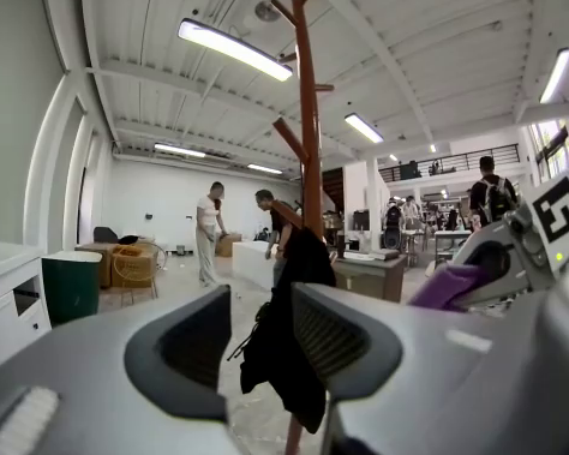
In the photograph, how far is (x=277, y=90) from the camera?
209.0 cm

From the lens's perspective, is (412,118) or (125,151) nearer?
(412,118)

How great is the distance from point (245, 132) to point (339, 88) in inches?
80.75

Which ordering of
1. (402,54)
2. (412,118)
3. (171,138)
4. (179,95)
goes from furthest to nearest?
(171,138), (412,118), (179,95), (402,54)

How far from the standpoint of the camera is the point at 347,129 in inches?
125.60

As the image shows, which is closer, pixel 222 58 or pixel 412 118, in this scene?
pixel 222 58

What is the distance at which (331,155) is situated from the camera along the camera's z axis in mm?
4522

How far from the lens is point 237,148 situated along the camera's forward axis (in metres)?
3.891

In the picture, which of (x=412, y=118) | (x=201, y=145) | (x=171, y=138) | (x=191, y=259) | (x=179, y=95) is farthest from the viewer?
(x=191, y=259)

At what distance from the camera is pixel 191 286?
8.171 ft

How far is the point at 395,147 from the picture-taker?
3543 mm

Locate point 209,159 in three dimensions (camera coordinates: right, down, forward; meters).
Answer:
(-1.891, -1.707, 4.107)

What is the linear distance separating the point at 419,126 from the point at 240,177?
437.9cm

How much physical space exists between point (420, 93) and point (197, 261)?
17.480ft

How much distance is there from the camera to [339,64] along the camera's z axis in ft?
5.176

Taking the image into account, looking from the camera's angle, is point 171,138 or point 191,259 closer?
point 171,138

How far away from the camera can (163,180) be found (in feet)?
12.466

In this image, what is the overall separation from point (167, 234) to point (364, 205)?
525.9 centimetres

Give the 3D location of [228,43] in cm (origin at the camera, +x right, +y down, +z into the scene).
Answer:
(-43.7, -152.0, 100.2)

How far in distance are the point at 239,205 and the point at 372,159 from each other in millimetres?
3634

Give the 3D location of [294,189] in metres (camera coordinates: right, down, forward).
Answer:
(0.310, -1.117, 5.217)

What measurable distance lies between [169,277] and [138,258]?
76.5 centimetres

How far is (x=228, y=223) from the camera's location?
4.669 m
